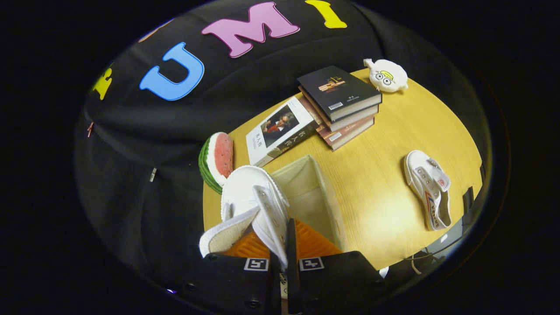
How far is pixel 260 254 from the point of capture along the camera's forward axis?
0.076 metres

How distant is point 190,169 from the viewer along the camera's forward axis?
0.886 meters

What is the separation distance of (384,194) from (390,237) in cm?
12.9

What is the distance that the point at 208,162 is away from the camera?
476 mm

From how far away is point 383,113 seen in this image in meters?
0.354

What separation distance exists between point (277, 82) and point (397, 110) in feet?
1.756

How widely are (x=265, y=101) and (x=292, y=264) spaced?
742 mm

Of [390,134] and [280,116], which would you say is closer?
[390,134]

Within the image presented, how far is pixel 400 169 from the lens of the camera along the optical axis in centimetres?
27.3

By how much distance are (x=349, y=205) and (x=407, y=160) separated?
7.55 inches

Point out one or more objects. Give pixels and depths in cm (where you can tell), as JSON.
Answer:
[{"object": "book", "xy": [280, 131], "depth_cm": 43.5}, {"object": "white shoe", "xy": [251, 201]}, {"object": "open fabric box", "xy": [326, 197]}, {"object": "small plush", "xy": [387, 75]}, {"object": "watermelon-slice toy", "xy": [216, 159], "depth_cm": 48.8}, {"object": "table", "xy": [385, 144], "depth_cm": 32.1}]

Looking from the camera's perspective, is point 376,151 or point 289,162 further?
point 289,162

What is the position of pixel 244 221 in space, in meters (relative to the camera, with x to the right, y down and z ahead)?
(-0.032, 0.054, 0.104)

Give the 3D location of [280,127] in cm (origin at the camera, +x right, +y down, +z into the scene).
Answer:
(-1.2, -13.0, 44.3)

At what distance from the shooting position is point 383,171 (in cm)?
30.0

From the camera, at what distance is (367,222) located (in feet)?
0.887

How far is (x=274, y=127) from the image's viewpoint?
18.09 inches
